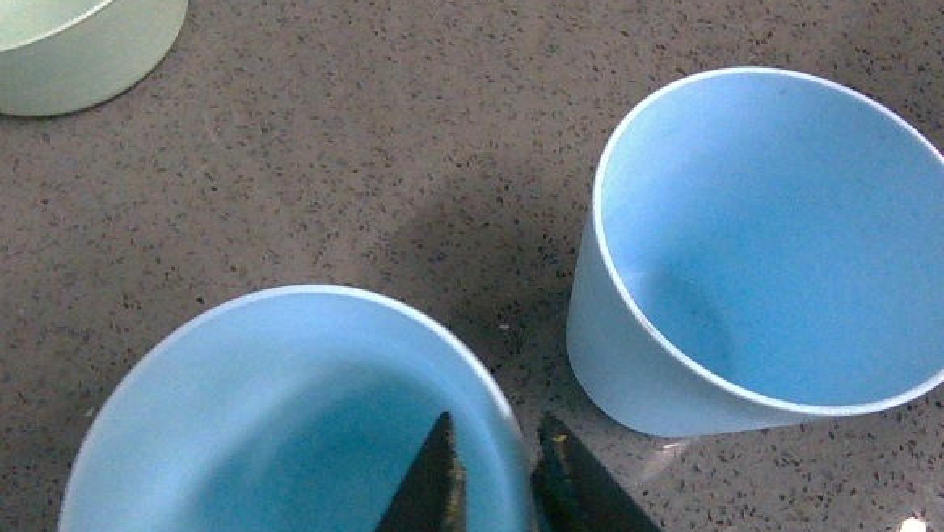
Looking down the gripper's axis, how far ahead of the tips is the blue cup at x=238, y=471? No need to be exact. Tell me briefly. Still 3 cm.
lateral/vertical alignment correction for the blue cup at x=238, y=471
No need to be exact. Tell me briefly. That's 5 cm left and 4 cm down.
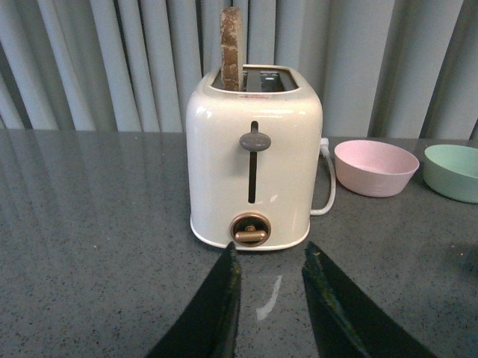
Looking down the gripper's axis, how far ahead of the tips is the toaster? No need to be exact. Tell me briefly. Still 13 cm.
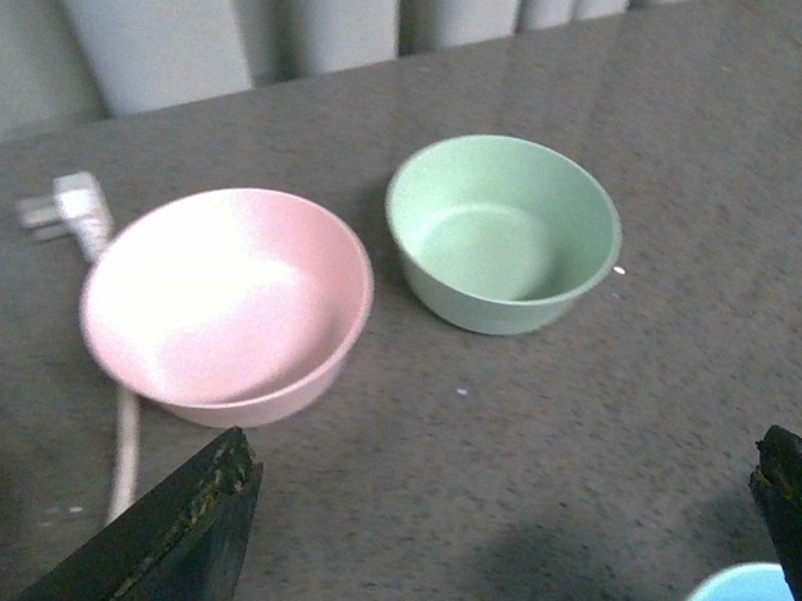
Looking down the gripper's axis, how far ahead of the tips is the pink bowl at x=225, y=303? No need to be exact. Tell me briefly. Still 19 cm.
